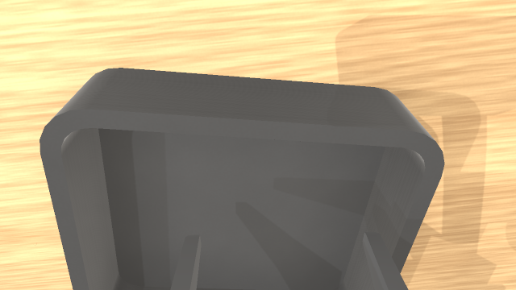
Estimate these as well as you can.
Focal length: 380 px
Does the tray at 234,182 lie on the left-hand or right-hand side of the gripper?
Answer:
Left
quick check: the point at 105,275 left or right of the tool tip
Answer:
Left
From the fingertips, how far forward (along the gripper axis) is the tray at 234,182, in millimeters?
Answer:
40 mm
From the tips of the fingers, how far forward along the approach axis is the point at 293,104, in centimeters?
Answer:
2.3 cm
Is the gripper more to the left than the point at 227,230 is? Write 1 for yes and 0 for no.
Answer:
0
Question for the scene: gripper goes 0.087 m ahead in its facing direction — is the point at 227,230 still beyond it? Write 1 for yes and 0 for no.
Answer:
0
